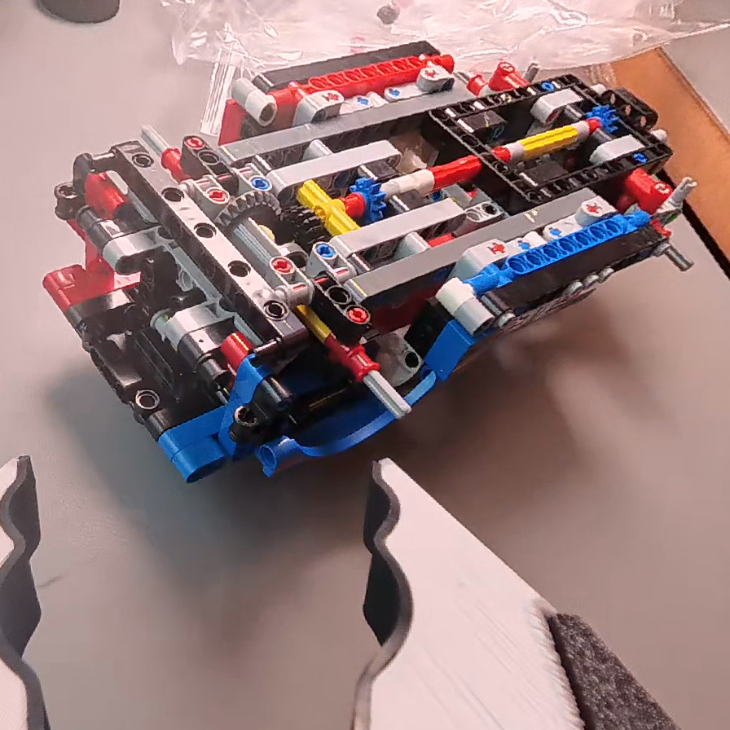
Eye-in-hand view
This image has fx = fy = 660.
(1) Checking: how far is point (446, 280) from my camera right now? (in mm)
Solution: I'd say 222 mm.
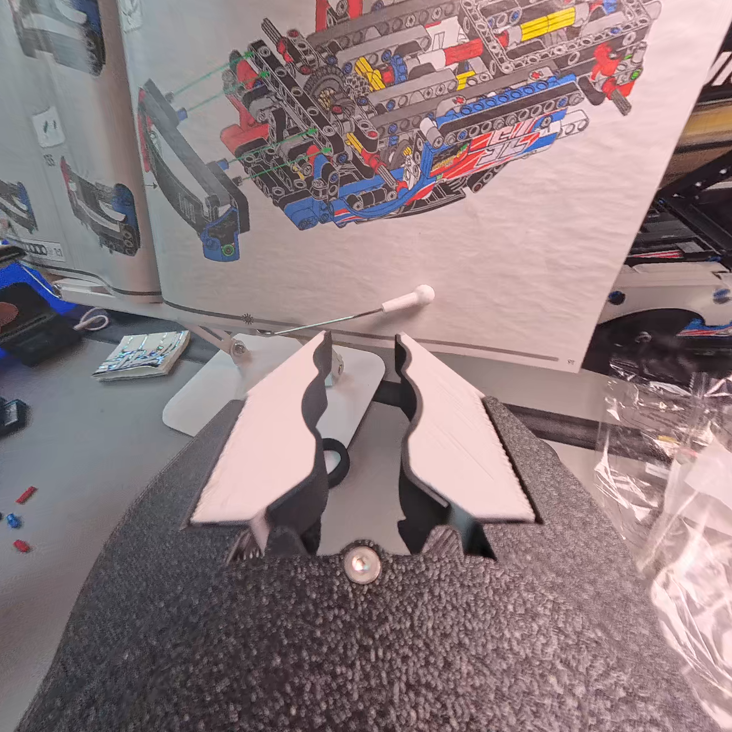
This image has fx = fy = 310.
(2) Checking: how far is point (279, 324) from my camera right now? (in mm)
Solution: I'd say 166 mm.
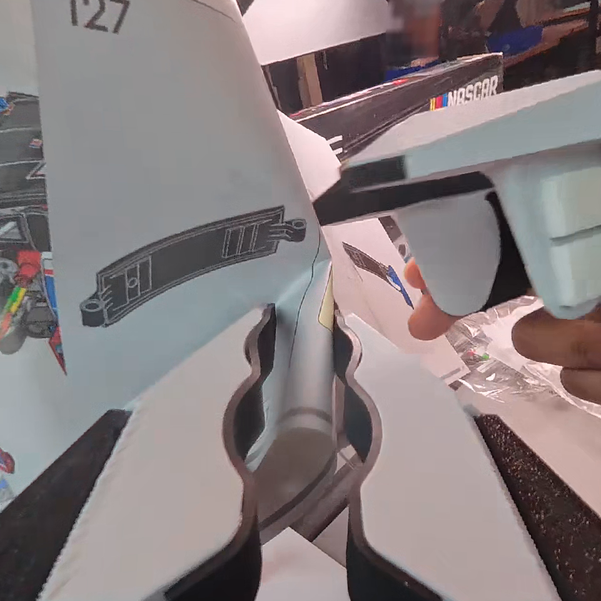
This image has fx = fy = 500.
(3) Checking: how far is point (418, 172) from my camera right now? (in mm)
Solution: I'd say 125 mm.
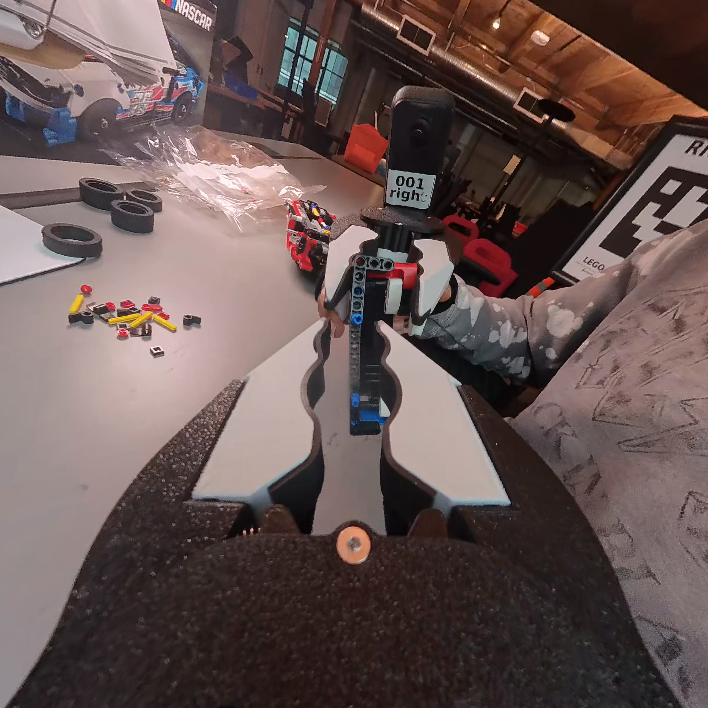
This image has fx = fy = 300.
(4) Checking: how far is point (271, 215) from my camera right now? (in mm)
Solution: I'd say 552 mm.
